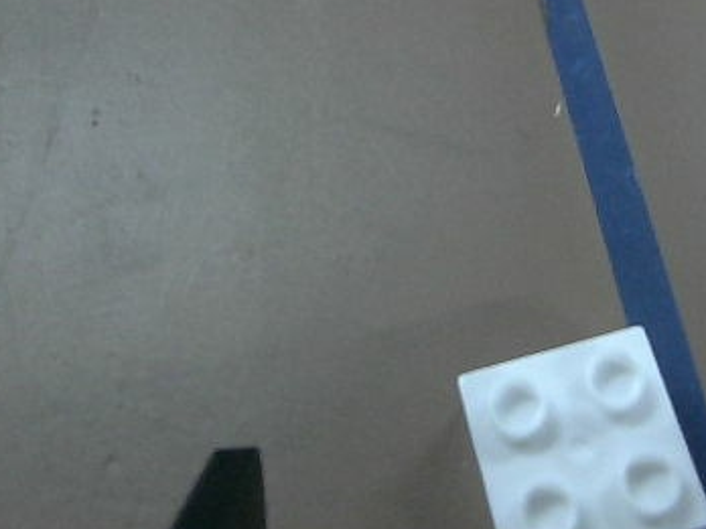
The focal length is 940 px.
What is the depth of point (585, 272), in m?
0.181
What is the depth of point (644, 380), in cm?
14.8
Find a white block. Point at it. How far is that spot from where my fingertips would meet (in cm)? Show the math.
Where the fingertips would meet: at (536, 469), depth ≈ 16.0 cm
White block: at (577, 438), depth ≈ 14.6 cm
Ahead = object depth − fingertip depth = 14.6 − 16.0 = -1.4 cm
Right of the fingertips ≈ 0.5 cm
Down from the fingertips ≈ -1.0 cm
Total distance = √(ahead² + right² + down²) = √((-1.4)² + 0.5² + (-1.0)²) = 1.8 cm
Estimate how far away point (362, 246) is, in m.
0.186
